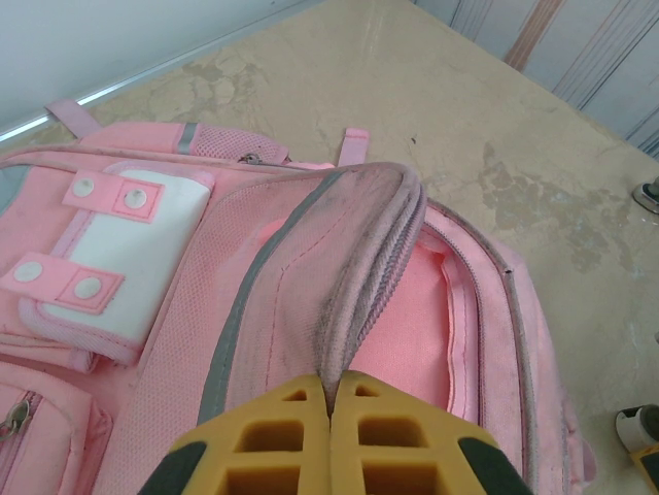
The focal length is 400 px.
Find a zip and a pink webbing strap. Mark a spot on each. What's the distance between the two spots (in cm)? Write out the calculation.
Zip: at (26, 411), depth ~ 18.2 cm
Pink webbing strap: at (67, 110), depth ~ 41.1 cm
Gap across the image ~ 25.1 cm
Depth gap = 41.1 - 18.2 = 22.9 cm
Distance = sqrt(gap across the image**2 + depth gap**2) = sqrt(25.1**2 + 22.9**2) = 34.0 cm
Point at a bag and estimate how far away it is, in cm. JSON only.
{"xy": [188, 268], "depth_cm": 22.0}
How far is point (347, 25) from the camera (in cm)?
54.1
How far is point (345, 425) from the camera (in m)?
0.068
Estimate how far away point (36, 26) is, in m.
0.396
